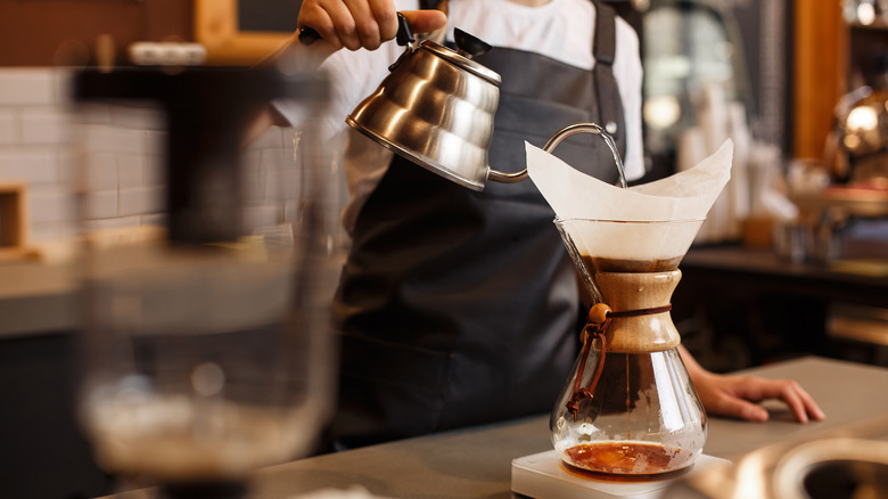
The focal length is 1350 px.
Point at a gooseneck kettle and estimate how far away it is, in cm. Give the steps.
Position in the image: (443, 108)
Endpoints: (299, 38), (625, 186)
Size in pixels = √((625 − 299)² + (186 − 38)²) = 358 px
Actual size ≈ 30.8 cm
Distance = focal length × actual size ÷ size in pixels = 1350 × 30.8 ÷ 358 = 116.1 cm
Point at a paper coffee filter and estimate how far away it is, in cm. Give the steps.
Position in the image: (632, 205)
Endpoints: (543, 196), (712, 205)
Size in pixels = √((712 − 543)² + (205 − 196)²) = 169 px
Actual size ≈ 14.1 cm
Distance = focal length × actual size ÷ size in pixels = 1350 × 14.1 ÷ 169 = 112.6 cm
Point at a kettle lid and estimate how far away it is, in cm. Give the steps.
Position in the image: (461, 62)
Endpoints: (422, 42), (501, 81)
Size in pixels = √((501 − 422)² + (81 − 42)²) = 88 px
Actual size ≈ 7.6 cm
Distance = focal length × actual size ÷ size in pixels = 1350 × 7.6 ÷ 88 = 116.6 cm
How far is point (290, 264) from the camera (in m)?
0.775
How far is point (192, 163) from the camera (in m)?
0.724
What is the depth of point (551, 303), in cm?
156.9
